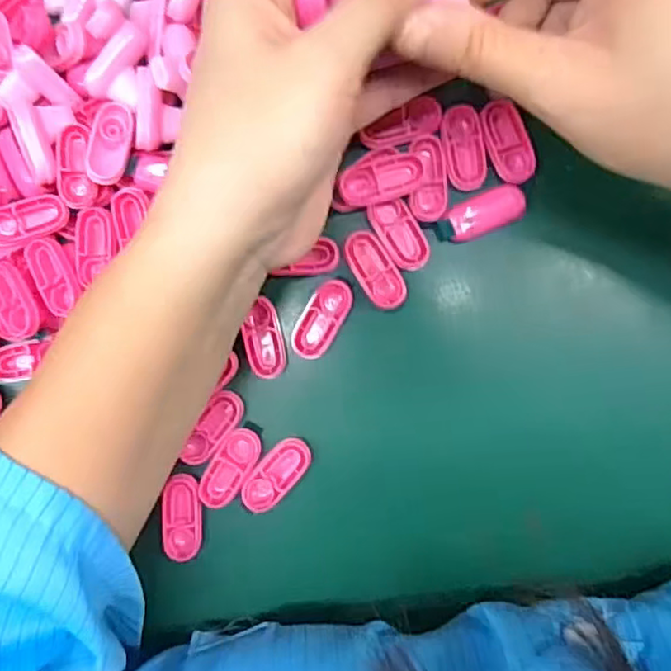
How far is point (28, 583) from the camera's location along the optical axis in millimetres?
190

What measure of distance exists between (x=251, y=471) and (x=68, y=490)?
83mm

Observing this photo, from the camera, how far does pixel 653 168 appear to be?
0.198m

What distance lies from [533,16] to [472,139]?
5.3 cm

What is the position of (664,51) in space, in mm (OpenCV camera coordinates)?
(86, -77, 176)

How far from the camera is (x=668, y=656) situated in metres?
0.227

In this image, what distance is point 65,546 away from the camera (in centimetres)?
19.7

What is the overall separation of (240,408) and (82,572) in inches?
3.48

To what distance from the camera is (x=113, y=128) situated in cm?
25.3

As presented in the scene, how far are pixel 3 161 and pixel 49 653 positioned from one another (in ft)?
0.630

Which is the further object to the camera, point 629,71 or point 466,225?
point 466,225

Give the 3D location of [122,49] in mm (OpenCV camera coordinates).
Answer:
(-88, -117, 247)

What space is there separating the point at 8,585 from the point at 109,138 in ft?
0.552

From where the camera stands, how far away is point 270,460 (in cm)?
26.6

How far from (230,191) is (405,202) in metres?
0.108

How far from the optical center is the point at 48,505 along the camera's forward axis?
0.641 ft

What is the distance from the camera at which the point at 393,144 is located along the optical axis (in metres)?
0.263

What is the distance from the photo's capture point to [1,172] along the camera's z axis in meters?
0.260

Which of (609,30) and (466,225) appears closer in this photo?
(609,30)

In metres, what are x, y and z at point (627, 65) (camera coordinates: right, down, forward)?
(0.079, -0.076, 0.181)
